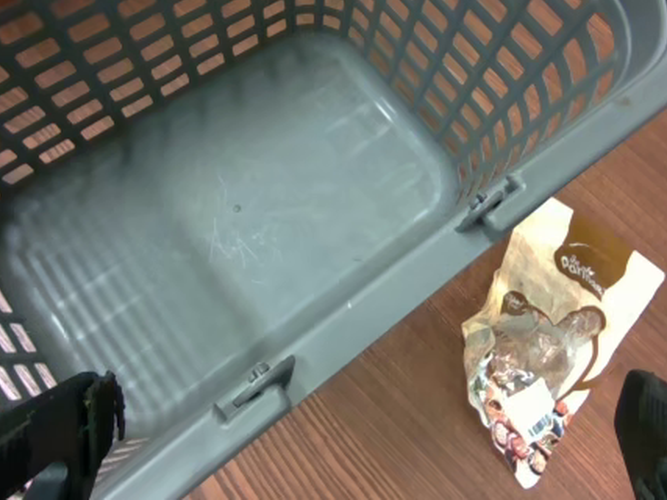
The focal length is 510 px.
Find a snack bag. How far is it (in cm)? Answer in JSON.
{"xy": [577, 283], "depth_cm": 43.4}
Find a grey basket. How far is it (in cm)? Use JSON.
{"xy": [210, 241], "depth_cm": 42.2}
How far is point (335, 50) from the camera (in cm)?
48.2
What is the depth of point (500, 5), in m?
0.32
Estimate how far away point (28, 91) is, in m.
0.35
